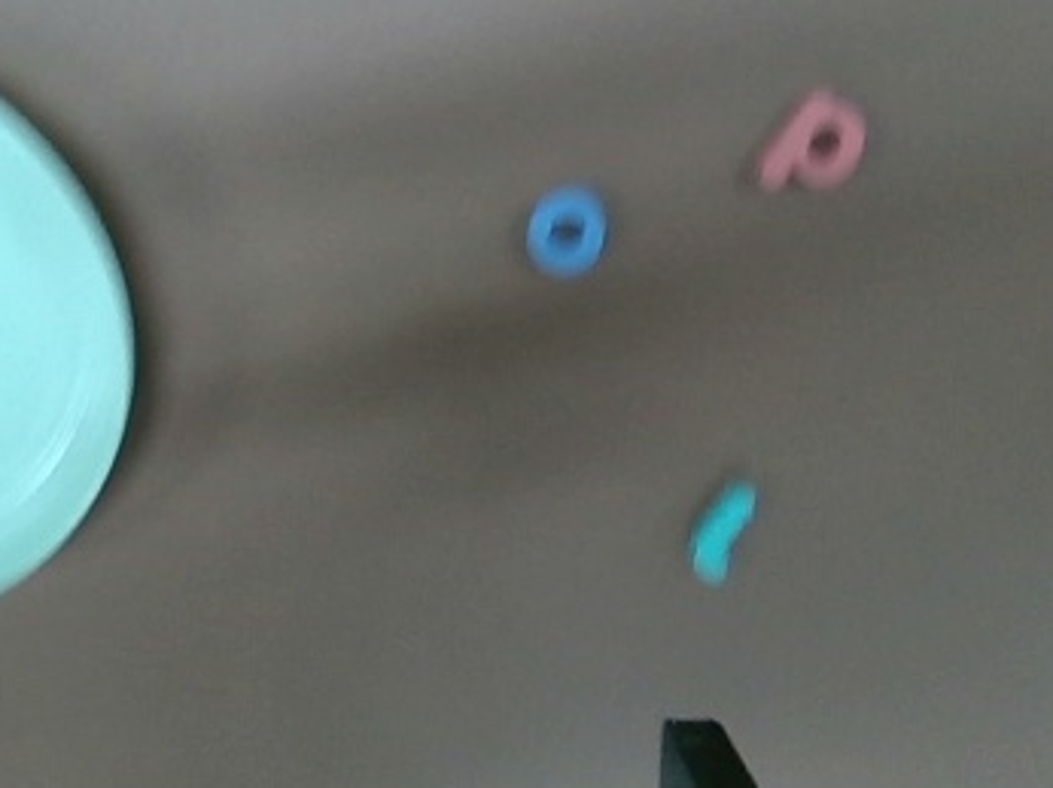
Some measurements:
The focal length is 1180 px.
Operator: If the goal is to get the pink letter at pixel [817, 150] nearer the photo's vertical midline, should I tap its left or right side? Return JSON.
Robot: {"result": "right"}
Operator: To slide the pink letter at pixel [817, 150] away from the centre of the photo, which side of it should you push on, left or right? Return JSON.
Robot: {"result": "left"}
